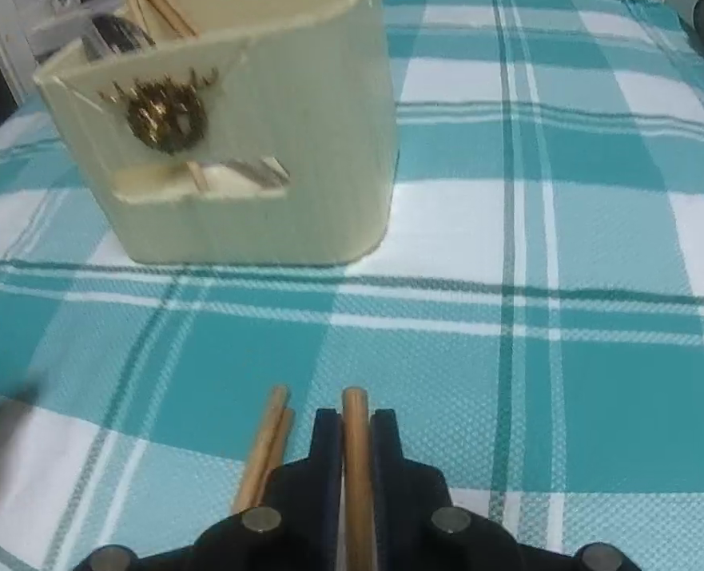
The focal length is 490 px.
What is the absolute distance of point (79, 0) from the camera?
0.693 meters

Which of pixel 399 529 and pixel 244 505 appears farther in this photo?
pixel 244 505

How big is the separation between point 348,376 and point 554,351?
88 millimetres

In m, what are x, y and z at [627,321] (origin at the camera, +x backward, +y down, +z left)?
(-0.197, 0.016, -0.124)

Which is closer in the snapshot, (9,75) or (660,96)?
(660,96)

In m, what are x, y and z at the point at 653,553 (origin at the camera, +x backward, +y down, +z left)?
(-0.131, 0.095, -0.107)

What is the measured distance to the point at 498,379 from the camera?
19.0 cm

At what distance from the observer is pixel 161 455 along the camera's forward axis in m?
0.187

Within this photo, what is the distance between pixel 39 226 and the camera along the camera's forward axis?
0.318 metres

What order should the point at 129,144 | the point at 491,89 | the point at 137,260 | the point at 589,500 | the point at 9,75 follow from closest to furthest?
the point at 589,500
the point at 129,144
the point at 137,260
the point at 491,89
the point at 9,75

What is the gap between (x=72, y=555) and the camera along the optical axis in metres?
0.158

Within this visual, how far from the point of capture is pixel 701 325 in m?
0.187

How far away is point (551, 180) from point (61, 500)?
30.3cm

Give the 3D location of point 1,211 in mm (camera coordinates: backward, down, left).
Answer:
(-347, -66, 307)

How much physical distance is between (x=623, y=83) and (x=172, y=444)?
1.333ft

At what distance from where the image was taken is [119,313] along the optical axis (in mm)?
245

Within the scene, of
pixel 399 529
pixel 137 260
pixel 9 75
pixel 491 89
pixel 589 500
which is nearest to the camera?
pixel 399 529

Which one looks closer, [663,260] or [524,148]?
[663,260]

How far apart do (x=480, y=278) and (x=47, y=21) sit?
92.0cm

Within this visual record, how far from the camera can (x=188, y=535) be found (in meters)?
0.163

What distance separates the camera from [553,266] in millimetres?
224

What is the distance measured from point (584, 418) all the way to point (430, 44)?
368mm

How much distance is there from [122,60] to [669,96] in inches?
15.30
